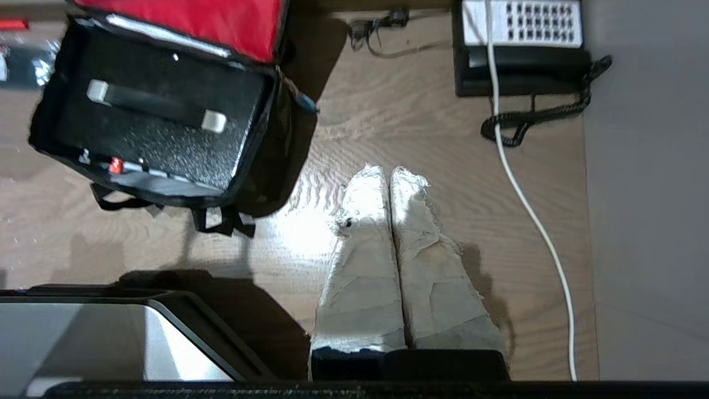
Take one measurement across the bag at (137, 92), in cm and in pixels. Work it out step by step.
Real span ~ 33.0 cm
Endpoints: (52, 74), (291, 126)
Span in pixels = sqrt((291 - 52)**2 + (126 - 74)**2) = 245 px
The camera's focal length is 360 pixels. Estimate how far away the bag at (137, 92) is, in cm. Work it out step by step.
Distance = focal length * real span / span in pixels = 360 * 33.0 / 245 = 48.5 cm
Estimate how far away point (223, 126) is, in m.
0.479
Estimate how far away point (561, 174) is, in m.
0.608
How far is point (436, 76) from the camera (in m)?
0.630
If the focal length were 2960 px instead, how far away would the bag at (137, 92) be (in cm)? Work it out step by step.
Distance = focal length * real span / span in pixels = 2960 * 33.0 / 245 = 398.7 cm
